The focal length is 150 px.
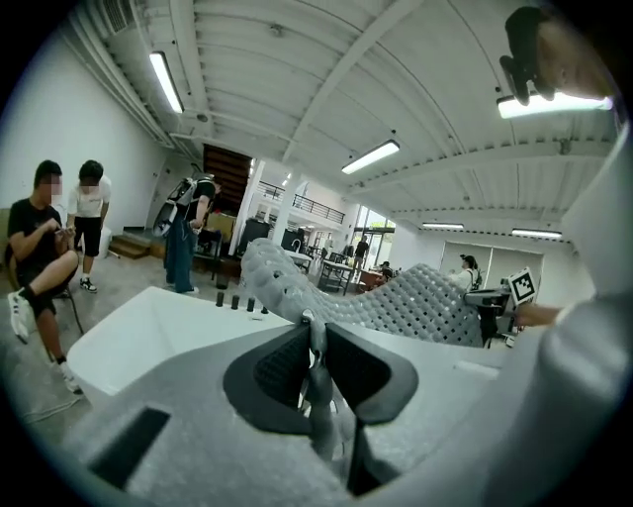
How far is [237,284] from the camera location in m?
2.590

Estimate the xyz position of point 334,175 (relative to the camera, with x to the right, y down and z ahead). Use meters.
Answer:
(0.468, -1.862, 3.513)

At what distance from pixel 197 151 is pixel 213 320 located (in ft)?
14.078

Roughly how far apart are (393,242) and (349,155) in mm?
3439

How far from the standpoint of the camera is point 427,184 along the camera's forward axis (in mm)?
2539

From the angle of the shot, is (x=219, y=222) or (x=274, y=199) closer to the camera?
(x=219, y=222)

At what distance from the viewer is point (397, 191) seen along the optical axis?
10.877ft

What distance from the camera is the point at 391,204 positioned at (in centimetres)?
419.8

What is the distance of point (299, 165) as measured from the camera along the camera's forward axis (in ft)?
10.412

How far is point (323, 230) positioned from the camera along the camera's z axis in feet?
15.075

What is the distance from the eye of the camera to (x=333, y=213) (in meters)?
4.560

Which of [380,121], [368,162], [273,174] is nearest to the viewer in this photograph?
[380,121]

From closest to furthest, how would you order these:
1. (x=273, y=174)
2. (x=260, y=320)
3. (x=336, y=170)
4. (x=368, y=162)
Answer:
1. (x=260, y=320)
2. (x=368, y=162)
3. (x=336, y=170)
4. (x=273, y=174)

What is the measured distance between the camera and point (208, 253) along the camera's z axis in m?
2.678

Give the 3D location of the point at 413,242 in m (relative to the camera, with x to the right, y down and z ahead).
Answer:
(3.594, -0.283, 4.922)

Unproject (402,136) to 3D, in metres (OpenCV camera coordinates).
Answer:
(1.225, -1.623, 1.651)

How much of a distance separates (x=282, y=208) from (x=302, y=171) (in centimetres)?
99.7

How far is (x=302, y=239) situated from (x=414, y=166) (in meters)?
2.864

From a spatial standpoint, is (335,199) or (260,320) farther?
(335,199)

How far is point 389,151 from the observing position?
65.92 inches

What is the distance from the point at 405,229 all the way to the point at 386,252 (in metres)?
1.271

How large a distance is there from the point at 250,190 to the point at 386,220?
13.560 feet

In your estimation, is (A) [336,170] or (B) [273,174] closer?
(A) [336,170]
